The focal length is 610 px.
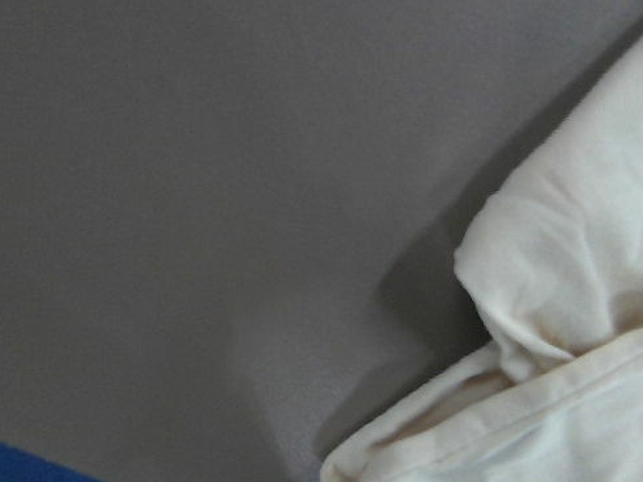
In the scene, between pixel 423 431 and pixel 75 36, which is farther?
pixel 423 431

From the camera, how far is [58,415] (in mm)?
138

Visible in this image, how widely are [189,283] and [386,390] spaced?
0.053m

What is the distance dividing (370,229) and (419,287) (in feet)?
0.060

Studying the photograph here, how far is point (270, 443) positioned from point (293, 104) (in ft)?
0.258

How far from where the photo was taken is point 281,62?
12.6cm

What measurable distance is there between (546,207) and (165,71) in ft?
0.276

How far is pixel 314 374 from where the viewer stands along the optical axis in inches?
5.65

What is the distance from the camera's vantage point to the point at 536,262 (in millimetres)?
131

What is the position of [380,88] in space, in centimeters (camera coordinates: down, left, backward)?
(-3.3, -1.3, -13.0)

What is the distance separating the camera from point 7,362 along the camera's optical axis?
13.4 cm

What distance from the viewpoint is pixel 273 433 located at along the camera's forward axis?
0.479 ft

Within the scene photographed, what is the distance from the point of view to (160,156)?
0.127 m

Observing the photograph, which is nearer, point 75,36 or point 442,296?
point 75,36

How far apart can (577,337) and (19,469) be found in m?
0.127

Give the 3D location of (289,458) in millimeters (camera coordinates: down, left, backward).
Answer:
(52, 8, -148)

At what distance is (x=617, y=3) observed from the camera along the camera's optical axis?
132mm

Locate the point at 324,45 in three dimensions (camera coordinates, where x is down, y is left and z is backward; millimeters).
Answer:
(-41, -1, -126)

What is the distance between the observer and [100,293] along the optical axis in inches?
5.22

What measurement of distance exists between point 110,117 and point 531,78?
0.090 metres

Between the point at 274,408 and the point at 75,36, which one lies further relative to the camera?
the point at 274,408
